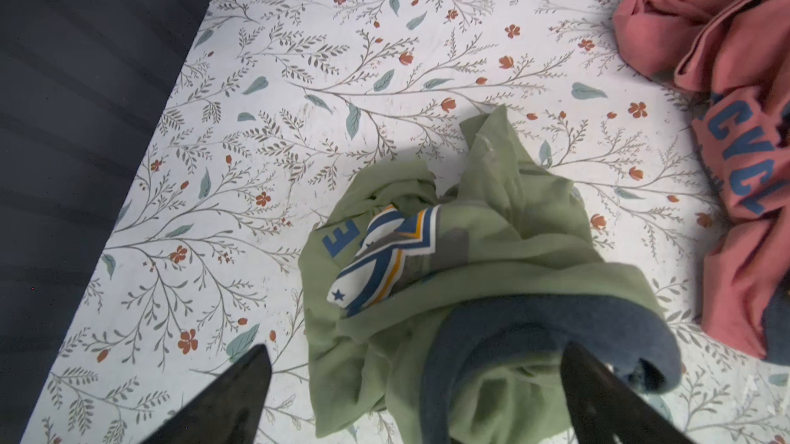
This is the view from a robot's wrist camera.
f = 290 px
Need to align with the olive-green cloth at (517, 248): what's my horizontal and vertical correction? Reply in plain English.
Just 4.4 centimeters to the right and 1.4 centimeters up.
Exercise: find the lateral displacement from the fingertips to the dusty-rose garment at (741, 149). Reply in plain English.
I'd say 22.8 centimeters to the right.
How much farther forward along the tool axis is the olive-green cloth at (517, 248) than the fingertips? Reply in plain English.
3.7 centimeters forward.
In this camera frame, is the dusty-rose garment at (741, 149) above or below where the gripper is pointing, i.e. should it move up or down? Reply in plain English.
Up in the wrist-cam view.
How far does the hand need to go straight ahead to be even with the dusty-rose garment at (741, 149)? Reply in plain English.
12.8 centimeters forward.
